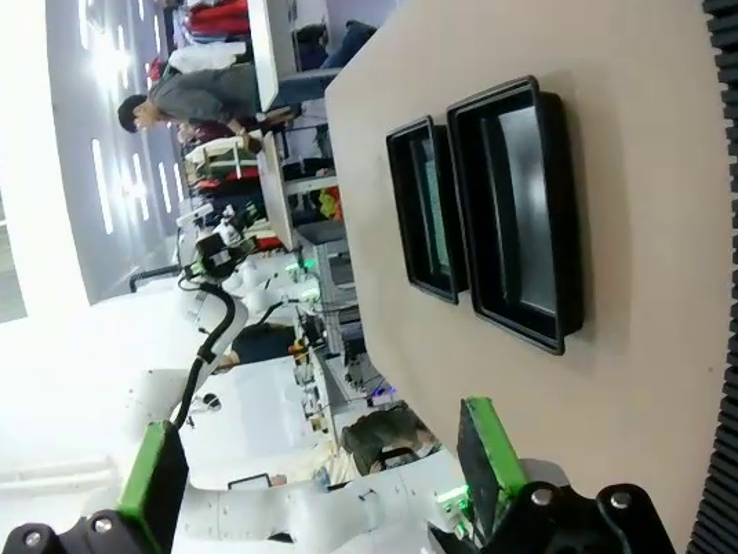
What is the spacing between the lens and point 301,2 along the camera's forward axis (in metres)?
4.024

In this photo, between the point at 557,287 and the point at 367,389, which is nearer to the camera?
the point at 557,287

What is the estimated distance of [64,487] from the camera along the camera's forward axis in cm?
413.4

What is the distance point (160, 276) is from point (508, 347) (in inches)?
185.62

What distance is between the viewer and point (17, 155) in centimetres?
354.1

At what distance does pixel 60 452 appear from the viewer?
4107 mm

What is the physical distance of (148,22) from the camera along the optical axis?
6.126 metres

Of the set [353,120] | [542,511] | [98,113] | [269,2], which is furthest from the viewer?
[98,113]

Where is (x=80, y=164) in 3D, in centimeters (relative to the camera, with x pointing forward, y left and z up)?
(417.3, 276.2, 110.7)

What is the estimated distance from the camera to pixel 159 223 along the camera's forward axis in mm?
6625

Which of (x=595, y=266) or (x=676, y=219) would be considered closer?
(x=676, y=219)

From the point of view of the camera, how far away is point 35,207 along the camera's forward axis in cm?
368.1

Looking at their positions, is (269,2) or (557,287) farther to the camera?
(269,2)

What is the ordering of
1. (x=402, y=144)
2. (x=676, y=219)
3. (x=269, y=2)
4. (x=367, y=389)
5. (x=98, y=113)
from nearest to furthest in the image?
(x=676, y=219) < (x=402, y=144) < (x=269, y=2) < (x=367, y=389) < (x=98, y=113)

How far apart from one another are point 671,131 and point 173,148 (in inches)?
283.52

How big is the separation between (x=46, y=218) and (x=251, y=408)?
108.20 inches

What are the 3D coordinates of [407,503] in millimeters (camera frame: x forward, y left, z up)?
(940, -82, -459)

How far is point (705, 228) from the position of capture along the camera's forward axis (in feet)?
0.719

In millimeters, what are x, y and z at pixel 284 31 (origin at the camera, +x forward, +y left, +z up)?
(1727, 311, 941)

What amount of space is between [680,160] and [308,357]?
2717 millimetres

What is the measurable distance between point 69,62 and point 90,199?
1426mm

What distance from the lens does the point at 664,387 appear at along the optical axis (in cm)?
26.6

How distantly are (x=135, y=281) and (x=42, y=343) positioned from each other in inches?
44.54
